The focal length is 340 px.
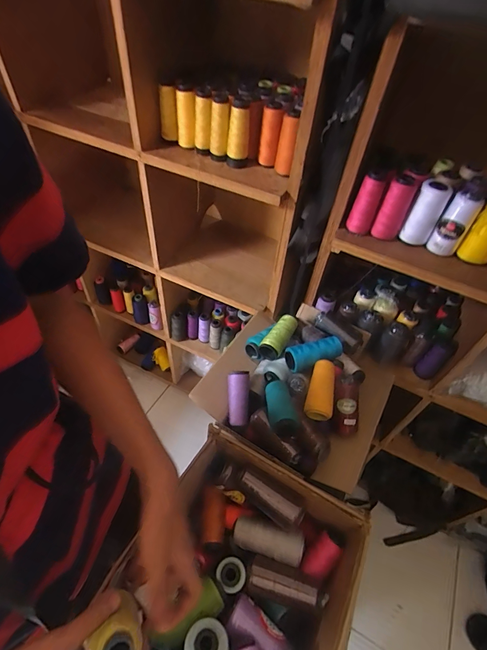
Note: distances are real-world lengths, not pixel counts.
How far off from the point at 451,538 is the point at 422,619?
25.6 cm

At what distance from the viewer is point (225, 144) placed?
2.217ft

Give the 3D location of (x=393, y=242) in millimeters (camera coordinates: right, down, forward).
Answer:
(281, -154, 640)

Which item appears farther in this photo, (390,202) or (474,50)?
(390,202)

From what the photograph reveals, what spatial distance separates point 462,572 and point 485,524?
17.8 cm

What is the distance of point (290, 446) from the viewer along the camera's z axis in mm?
615

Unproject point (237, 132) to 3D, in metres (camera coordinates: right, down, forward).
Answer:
(-0.011, -0.367, 0.653)

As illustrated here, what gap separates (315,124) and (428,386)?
0.603 metres

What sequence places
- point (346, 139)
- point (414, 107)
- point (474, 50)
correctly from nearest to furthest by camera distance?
point (474, 50) < point (346, 139) < point (414, 107)

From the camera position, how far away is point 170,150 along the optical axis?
728mm

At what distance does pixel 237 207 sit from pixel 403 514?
1.161 metres

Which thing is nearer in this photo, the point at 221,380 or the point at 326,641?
the point at 326,641

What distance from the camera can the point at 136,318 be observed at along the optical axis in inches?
48.15

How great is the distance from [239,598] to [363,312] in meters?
0.585

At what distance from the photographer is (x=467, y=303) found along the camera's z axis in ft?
2.716

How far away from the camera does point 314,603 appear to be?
1.570 ft

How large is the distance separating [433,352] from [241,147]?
599mm

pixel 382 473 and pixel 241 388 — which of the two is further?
pixel 382 473

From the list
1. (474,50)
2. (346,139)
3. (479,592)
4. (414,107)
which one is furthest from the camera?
(479,592)

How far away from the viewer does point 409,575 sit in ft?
3.547

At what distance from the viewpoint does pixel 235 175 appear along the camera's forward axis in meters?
0.683

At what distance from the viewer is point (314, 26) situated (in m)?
0.458

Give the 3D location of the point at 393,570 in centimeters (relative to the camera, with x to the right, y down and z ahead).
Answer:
(47.7, 78.0, 108.7)
